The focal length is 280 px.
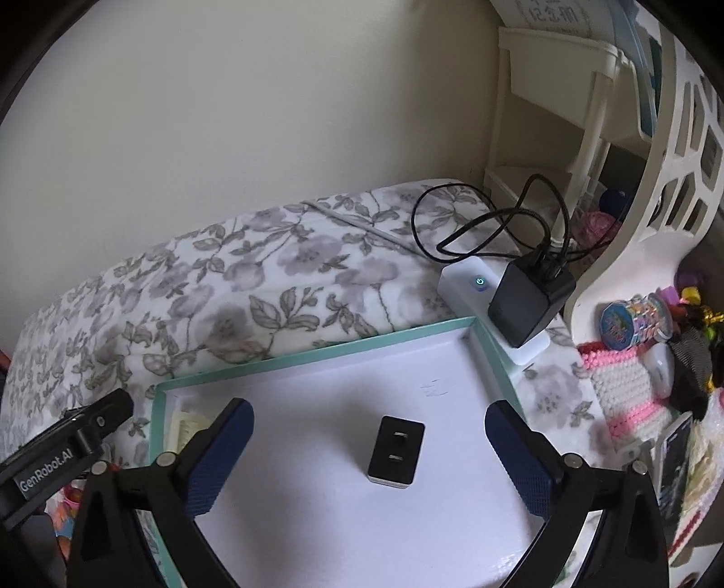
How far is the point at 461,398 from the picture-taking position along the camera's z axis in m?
0.209

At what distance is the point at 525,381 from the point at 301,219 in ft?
1.098

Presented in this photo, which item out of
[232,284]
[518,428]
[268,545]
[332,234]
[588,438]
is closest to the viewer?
[518,428]

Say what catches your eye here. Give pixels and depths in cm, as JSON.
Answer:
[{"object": "black charger block", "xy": [526, 300], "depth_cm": 16.4}, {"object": "glowing blue button", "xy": [480, 283], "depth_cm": 23.6}]

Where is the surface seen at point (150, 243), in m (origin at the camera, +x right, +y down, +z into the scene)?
(-0.391, -0.136, 0.378)

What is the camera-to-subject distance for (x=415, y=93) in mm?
312

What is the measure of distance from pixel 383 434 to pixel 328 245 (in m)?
0.235

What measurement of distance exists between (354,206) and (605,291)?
0.346 m

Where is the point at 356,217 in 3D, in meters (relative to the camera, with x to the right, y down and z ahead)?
(-0.014, -0.132, 0.350)

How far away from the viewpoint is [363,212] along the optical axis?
0.357 metres

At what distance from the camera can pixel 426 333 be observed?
0.726 ft

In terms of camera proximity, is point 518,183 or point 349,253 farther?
point 518,183

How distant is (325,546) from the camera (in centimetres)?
14.9

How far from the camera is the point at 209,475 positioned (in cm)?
6.6

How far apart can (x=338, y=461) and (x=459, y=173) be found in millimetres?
477

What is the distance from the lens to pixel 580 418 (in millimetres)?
184

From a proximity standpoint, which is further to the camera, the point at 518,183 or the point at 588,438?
the point at 518,183

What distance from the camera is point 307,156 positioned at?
1.191ft
